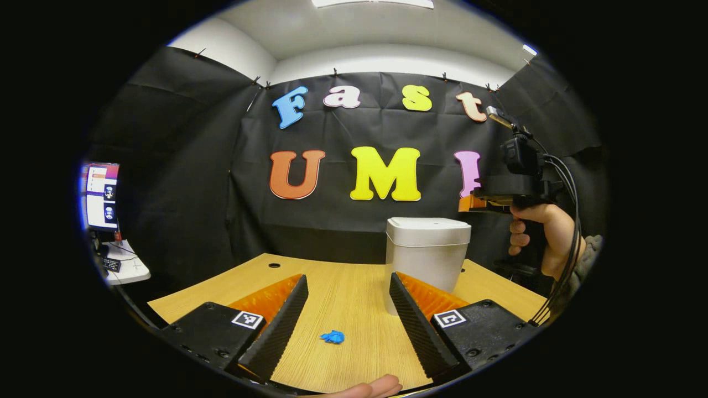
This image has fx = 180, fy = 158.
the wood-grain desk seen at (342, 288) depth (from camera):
49.3 centimeters.
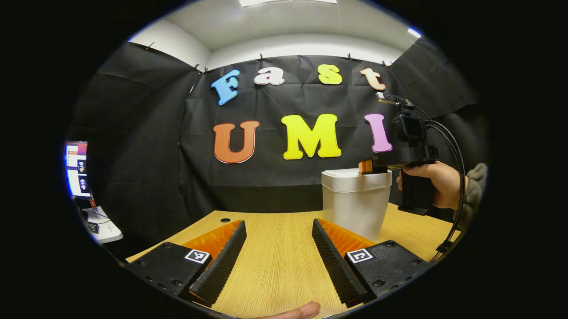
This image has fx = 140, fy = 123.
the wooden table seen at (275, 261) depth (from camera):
29.1 centimeters.
